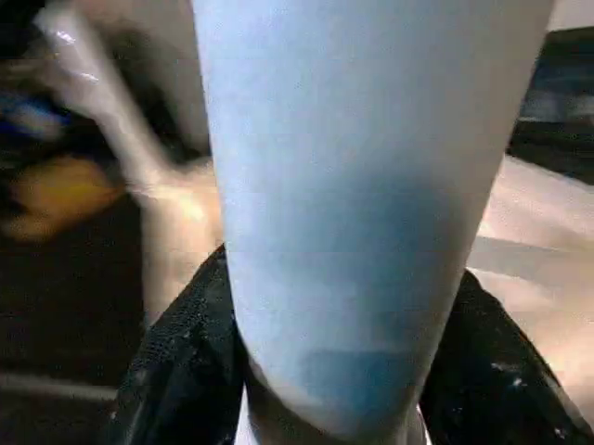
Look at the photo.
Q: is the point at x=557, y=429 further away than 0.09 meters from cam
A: No
